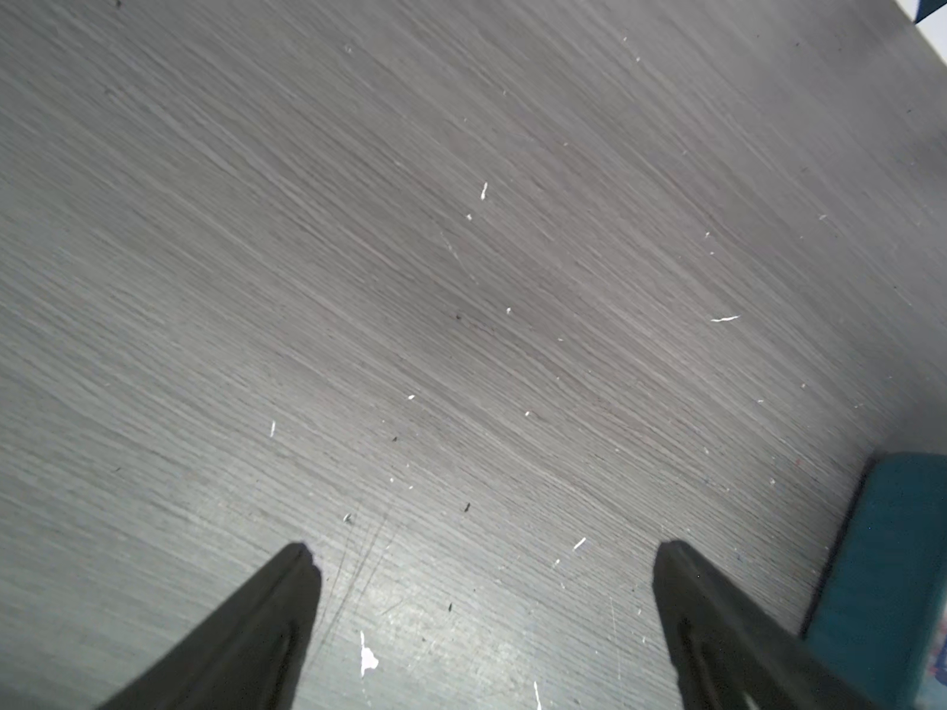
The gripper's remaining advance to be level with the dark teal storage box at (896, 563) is 10.1 cm.
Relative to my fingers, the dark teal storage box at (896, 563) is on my right.
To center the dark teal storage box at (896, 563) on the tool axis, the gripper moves 26.5 cm right and 14.2 cm down.
